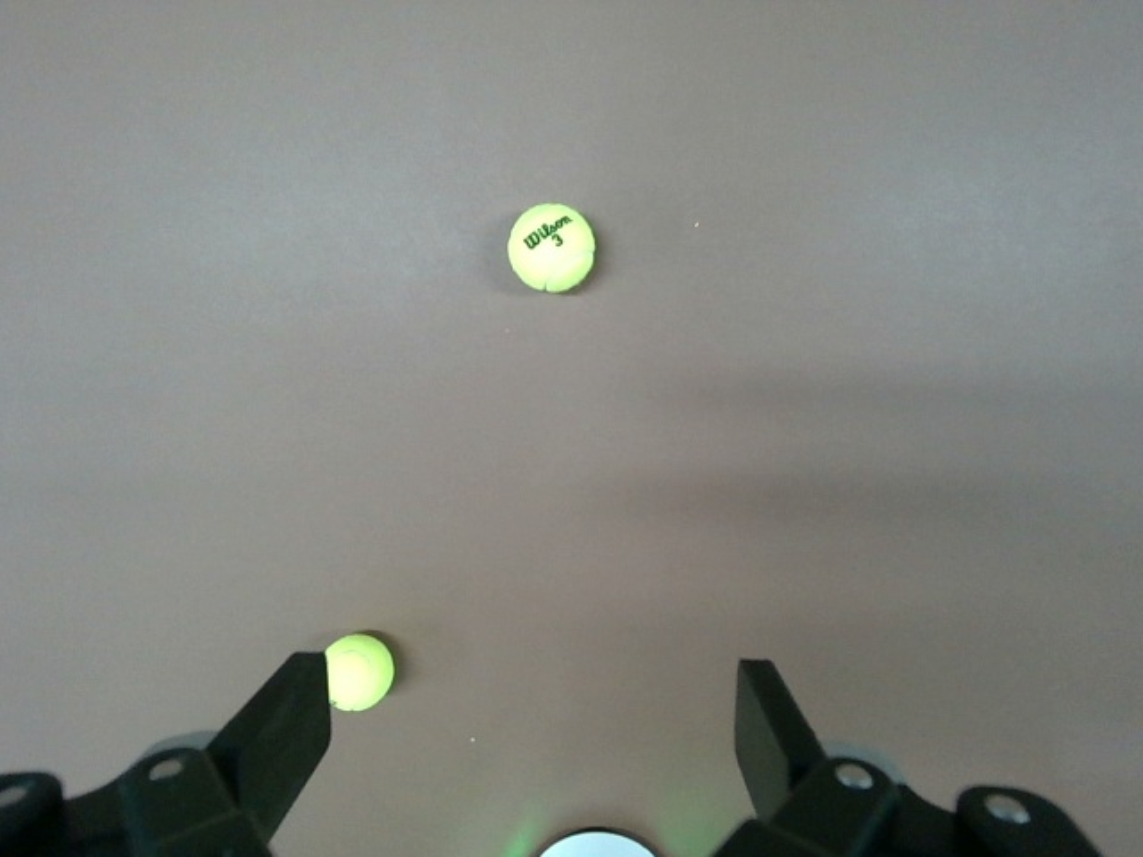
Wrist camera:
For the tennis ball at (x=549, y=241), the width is 6.7cm.
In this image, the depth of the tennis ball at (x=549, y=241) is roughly 52.5cm.
